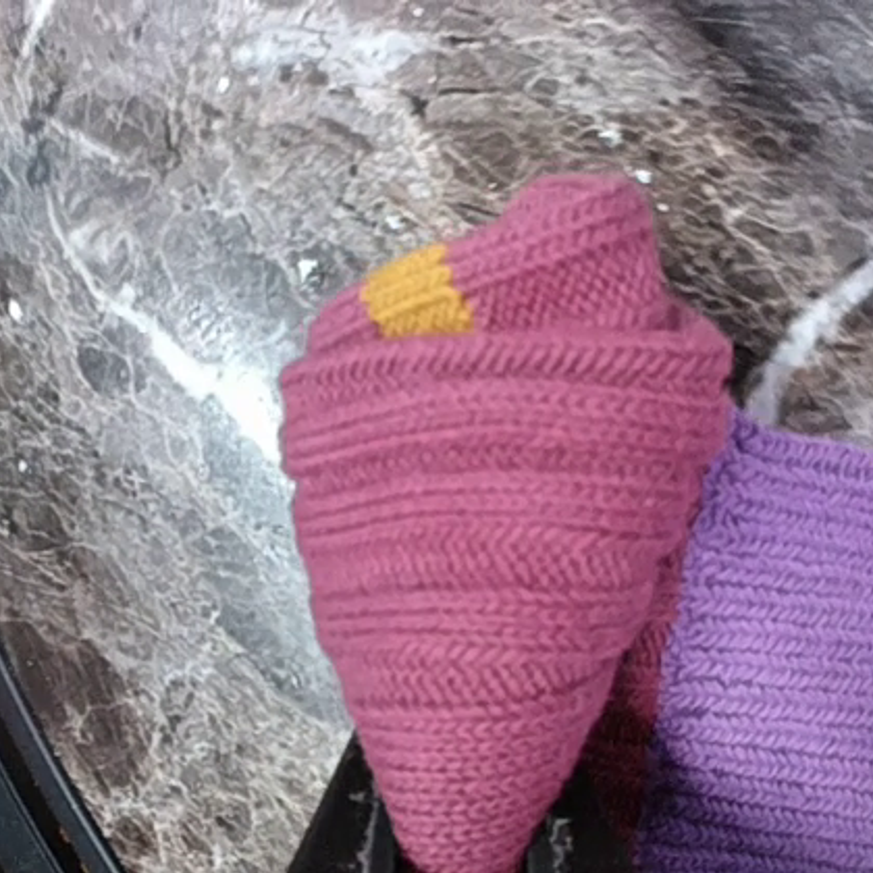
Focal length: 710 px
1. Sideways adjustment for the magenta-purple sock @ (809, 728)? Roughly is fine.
right 39 mm
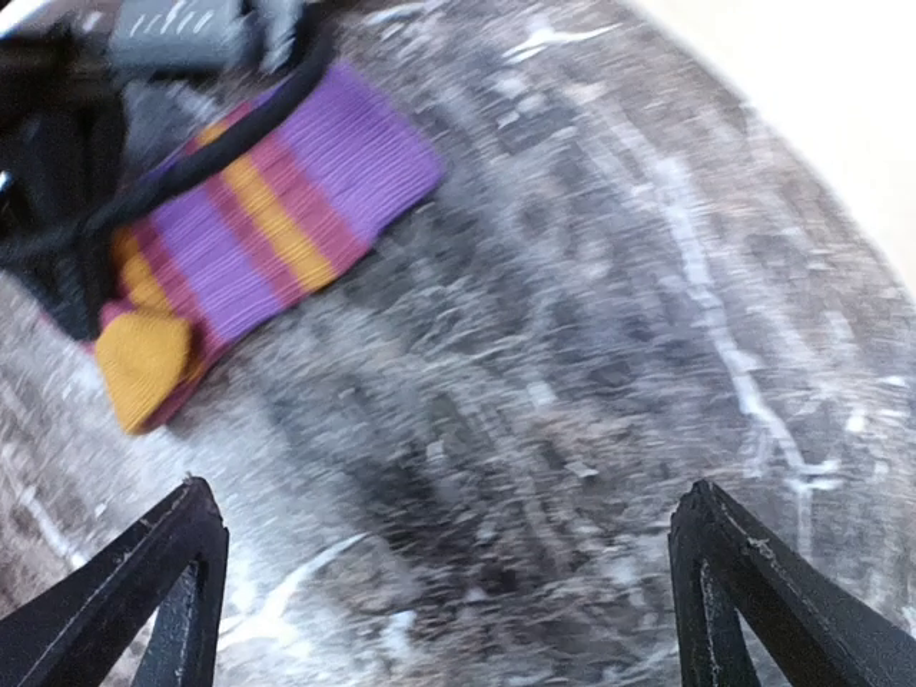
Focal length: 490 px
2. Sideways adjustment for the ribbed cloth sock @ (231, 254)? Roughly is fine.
left 74 mm
